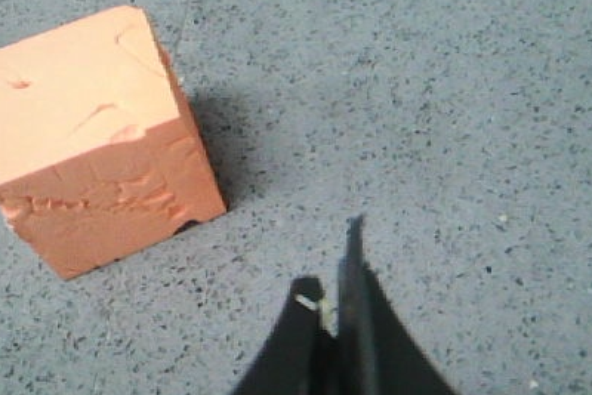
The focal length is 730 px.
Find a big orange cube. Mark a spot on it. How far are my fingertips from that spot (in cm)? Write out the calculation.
Where the fingertips would meet: at (341, 330), depth ≈ 11.7 cm
Big orange cube: at (91, 139), depth ≈ 22.2 cm
Ahead = object depth − fingertip depth = 22.2 − 11.7 = 10.5 cm
Right of the fingertips ≈ -7.3 cm
Down from the fingertips ≈ -2.9 cm
Distance = √(ahead² + right² + down²) = √(10.5² + (-7.3)² + (-2.9)²) = 13.1 cm
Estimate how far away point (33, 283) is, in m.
0.264
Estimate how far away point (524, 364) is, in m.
0.223
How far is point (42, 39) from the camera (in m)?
0.252
